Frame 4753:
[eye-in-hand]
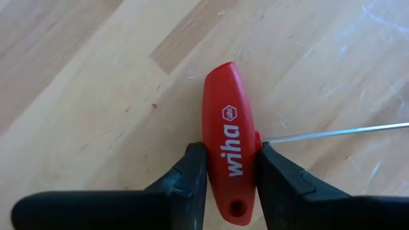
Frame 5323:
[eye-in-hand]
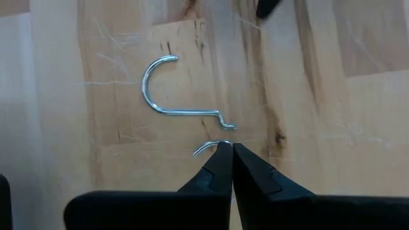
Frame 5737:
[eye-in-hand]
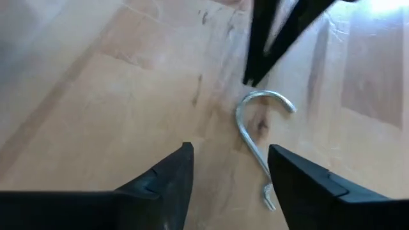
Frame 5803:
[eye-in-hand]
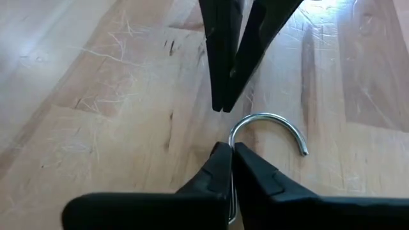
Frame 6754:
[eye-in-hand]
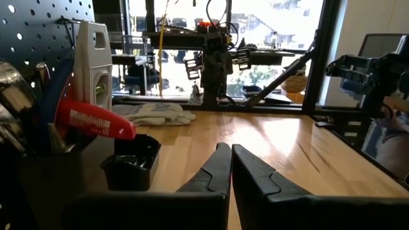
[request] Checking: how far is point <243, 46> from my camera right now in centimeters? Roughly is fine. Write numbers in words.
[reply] Sixty centimetres
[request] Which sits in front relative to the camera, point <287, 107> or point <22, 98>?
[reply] Point <22, 98>
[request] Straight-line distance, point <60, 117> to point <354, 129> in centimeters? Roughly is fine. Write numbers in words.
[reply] Ninety centimetres
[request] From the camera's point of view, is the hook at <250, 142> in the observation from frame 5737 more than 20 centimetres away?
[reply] No
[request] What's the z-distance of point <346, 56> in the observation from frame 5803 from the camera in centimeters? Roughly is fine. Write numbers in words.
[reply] Nine centimetres
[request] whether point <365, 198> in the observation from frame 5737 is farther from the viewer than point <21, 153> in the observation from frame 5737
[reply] No
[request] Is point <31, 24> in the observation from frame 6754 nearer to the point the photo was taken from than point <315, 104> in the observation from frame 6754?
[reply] Yes
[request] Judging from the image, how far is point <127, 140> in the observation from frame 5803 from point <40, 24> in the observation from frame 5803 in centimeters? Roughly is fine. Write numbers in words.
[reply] Nine centimetres
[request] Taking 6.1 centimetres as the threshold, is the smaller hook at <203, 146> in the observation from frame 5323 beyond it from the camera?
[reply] Yes
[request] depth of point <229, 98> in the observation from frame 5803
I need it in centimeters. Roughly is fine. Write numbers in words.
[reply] Nine centimetres
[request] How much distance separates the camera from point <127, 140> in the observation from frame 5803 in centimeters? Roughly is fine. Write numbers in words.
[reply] Eight centimetres
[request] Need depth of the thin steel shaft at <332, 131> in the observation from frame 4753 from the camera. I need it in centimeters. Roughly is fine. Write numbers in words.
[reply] Ten centimetres
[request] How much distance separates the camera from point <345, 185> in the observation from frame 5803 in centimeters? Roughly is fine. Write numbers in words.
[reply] Seven centimetres
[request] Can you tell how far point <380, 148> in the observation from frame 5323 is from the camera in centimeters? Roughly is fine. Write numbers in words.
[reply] Fourteen centimetres
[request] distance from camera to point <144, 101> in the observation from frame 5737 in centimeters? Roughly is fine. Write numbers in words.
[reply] Fourteen centimetres
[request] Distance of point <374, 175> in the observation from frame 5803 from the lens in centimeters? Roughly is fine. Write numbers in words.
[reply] Seven centimetres
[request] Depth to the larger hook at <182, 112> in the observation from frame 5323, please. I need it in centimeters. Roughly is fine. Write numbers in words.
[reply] Fifteen centimetres
